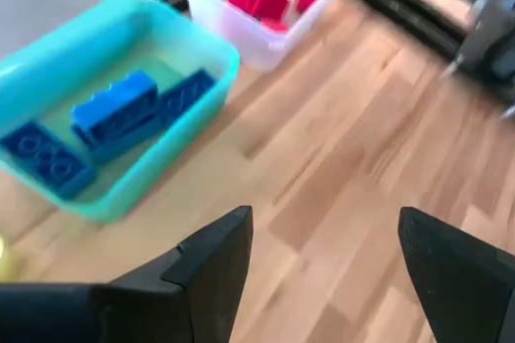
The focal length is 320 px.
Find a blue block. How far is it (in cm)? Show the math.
Location: (43, 155)
Endpoints: (13, 132), (84, 188)
Size in the image = sqrt((84 - 13)**2 + (188 - 132)**2) = 90 px
Real size ~ 6.7 cm
Depth = focal length * real size / size in the image = 320 * 6.7 / 90 = 23.8 cm
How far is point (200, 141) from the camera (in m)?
0.316
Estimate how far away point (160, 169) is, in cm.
27.6
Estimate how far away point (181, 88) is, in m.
0.305
